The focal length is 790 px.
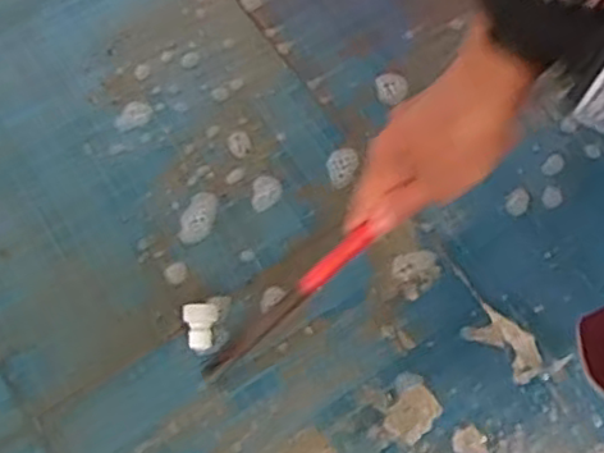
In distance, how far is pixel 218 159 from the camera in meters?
0.589

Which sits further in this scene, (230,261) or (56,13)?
(56,13)

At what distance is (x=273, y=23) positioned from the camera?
632mm

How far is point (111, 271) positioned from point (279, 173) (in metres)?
0.141

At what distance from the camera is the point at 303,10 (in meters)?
0.638

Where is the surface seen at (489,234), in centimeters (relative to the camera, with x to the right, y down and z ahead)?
(13.5, 0.6, 56.8)

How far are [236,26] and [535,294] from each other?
309 millimetres

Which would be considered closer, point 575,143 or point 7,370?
point 7,370

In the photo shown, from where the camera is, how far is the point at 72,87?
2.015ft

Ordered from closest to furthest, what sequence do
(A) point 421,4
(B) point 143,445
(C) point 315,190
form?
(B) point 143,445, (C) point 315,190, (A) point 421,4

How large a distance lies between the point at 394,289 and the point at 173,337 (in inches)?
6.19

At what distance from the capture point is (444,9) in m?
0.634

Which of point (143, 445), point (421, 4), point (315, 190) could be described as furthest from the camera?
point (421, 4)

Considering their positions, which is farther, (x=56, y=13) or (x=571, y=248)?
(x=56, y=13)

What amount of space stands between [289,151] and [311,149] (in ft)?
0.054

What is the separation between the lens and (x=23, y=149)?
0.596 m

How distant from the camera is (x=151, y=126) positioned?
23.63 inches

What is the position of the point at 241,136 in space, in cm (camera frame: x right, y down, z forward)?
(-4.6, -6.8, 59.6)

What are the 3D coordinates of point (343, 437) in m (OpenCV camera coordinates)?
(0.027, 0.138, 0.518)

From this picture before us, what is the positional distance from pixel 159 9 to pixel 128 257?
210 millimetres

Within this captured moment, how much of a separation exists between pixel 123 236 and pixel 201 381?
0.398ft

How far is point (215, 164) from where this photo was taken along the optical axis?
58.9 cm

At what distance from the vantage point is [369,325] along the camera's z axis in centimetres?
54.6
